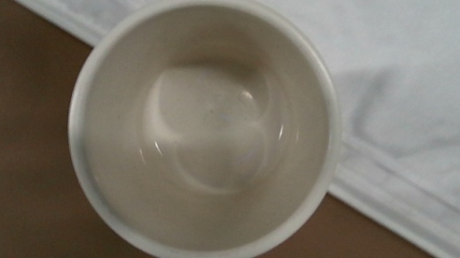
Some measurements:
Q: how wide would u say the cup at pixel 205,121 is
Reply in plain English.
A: It's about 91 mm across.
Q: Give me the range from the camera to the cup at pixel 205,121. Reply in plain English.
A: About 169 mm.
